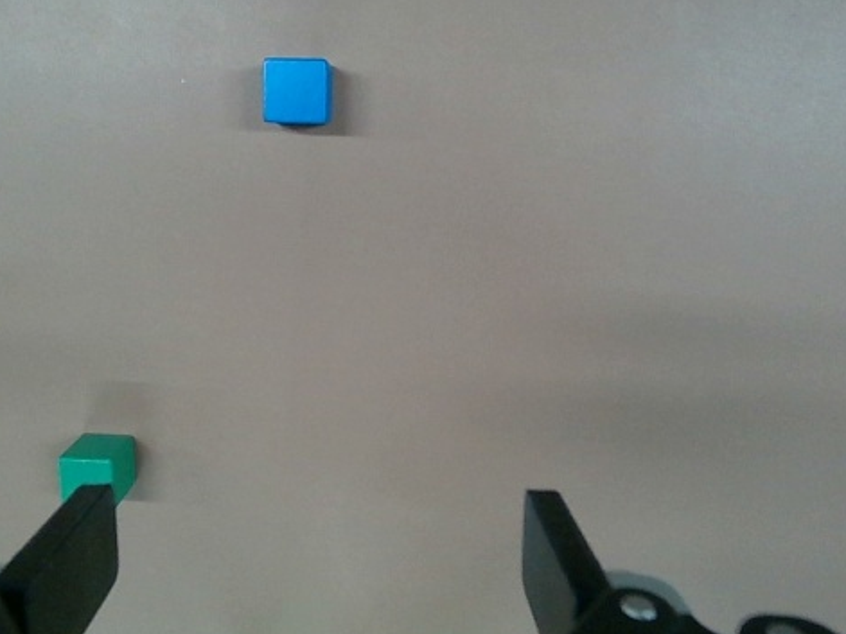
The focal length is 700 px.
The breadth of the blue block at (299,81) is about 5.1 cm.
